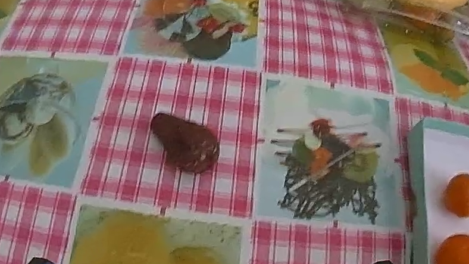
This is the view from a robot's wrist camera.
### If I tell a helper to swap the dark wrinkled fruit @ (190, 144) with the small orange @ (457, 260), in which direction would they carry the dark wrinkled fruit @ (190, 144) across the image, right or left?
right

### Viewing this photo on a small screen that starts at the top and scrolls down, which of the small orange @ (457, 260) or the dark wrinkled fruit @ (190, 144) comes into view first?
the dark wrinkled fruit

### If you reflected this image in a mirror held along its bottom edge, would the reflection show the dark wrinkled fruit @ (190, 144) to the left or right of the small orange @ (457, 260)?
left

